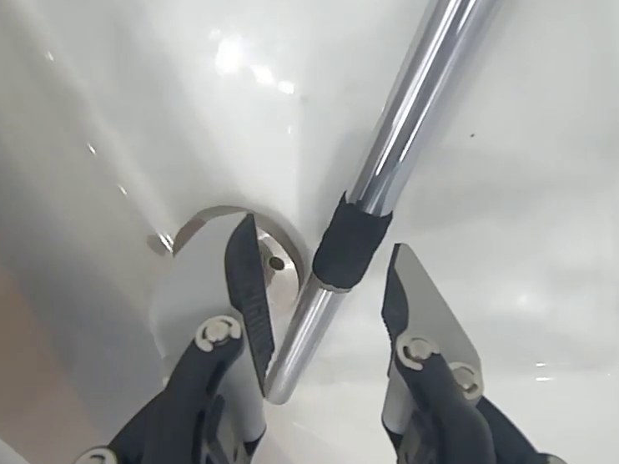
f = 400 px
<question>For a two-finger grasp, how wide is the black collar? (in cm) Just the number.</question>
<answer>2</answer>
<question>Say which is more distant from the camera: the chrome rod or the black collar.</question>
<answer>black collar</answer>
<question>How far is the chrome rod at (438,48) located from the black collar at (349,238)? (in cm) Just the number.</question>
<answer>6</answer>
